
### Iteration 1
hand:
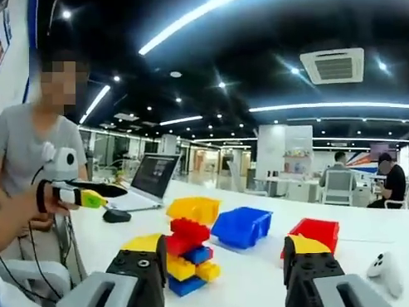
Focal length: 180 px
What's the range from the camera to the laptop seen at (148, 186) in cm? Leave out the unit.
84
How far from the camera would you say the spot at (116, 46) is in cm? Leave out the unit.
235
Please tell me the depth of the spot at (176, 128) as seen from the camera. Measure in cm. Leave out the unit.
550
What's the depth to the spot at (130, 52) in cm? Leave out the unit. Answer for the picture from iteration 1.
258
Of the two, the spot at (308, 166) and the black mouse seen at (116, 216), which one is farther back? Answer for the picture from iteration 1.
spot at (308, 166)

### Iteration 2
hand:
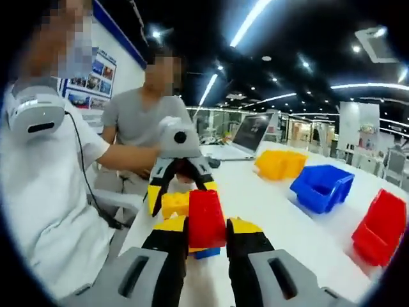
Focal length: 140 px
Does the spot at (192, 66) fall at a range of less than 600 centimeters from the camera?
Yes
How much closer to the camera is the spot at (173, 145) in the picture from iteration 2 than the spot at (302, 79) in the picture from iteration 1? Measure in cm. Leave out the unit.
245
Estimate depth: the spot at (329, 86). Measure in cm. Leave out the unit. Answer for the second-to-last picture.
260

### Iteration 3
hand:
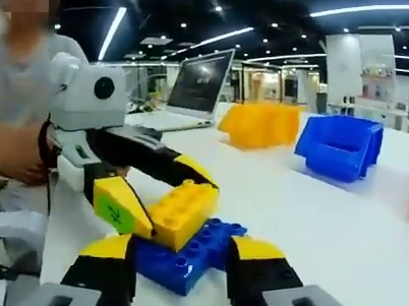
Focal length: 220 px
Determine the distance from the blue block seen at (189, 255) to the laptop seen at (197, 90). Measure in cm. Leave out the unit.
68
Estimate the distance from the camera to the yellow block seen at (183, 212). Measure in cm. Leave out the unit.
13
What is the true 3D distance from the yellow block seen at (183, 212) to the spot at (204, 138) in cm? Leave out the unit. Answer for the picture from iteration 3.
38

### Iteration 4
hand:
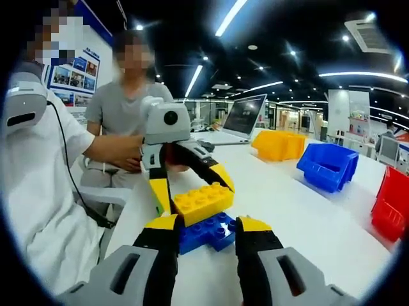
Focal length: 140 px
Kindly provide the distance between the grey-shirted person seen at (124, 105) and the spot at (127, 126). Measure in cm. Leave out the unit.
10
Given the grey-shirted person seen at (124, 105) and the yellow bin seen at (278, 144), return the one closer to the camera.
yellow bin
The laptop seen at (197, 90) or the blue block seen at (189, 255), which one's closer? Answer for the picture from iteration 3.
blue block

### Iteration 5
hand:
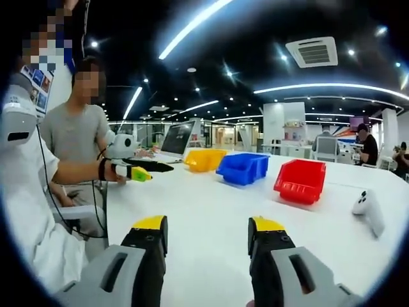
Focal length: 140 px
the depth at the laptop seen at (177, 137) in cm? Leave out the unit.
87
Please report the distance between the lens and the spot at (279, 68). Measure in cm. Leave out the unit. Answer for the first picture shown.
257
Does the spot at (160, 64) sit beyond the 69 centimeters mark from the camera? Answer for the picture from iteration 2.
No
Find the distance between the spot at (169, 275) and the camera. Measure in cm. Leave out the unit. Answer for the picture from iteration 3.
10
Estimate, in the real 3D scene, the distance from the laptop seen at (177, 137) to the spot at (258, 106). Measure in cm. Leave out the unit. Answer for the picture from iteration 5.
524
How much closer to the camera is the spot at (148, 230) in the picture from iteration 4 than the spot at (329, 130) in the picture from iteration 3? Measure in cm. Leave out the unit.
28
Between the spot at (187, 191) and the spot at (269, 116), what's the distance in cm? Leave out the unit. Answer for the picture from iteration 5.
541
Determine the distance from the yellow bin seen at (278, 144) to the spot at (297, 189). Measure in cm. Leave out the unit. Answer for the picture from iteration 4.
17
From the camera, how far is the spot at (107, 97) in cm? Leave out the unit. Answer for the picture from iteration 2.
141
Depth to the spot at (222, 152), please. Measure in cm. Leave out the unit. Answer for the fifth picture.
59
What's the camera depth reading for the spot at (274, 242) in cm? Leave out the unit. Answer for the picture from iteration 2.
15
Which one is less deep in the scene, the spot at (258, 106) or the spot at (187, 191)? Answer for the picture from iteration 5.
spot at (187, 191)
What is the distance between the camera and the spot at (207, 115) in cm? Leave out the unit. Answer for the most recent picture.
522
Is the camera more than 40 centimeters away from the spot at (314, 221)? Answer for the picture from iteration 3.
No
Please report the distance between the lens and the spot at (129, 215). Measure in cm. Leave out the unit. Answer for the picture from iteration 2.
36
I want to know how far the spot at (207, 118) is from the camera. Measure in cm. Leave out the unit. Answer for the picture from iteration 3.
64
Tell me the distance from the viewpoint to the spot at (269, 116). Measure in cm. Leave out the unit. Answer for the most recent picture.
484
